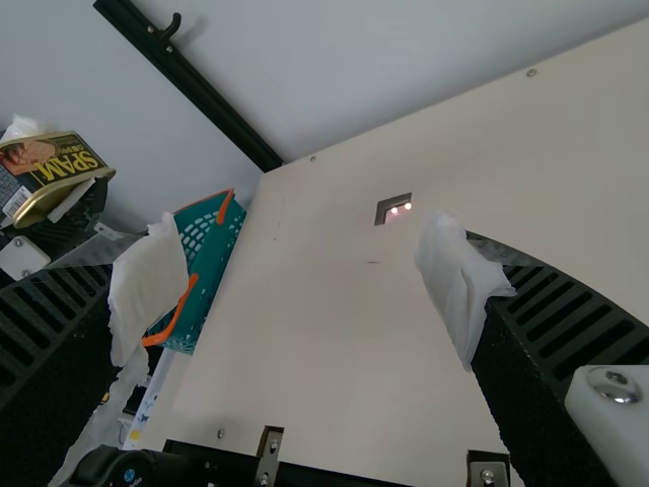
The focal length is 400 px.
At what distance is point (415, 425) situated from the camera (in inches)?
16.90

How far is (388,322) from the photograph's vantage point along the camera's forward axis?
1.714 ft

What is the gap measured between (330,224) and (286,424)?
0.333 meters

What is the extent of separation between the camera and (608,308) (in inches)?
3.02

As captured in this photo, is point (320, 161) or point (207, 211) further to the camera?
point (207, 211)

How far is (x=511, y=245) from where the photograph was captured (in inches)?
18.88

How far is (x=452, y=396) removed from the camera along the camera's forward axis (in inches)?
16.64

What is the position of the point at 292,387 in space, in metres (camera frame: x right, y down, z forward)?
(-0.046, 0.202, 0.558)

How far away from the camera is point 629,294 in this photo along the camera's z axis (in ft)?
1.235

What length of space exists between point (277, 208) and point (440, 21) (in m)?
0.455

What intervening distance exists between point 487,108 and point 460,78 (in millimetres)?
114

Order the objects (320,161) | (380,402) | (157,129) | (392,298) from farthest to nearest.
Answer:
(157,129)
(320,161)
(392,298)
(380,402)

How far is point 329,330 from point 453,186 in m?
0.279

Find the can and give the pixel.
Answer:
(51, 167)

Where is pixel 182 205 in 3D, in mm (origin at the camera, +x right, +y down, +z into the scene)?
(-454, -119, 1260)

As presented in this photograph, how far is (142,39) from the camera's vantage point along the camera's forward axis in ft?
2.391

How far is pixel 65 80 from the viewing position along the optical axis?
915 mm

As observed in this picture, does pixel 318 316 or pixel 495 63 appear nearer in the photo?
pixel 318 316
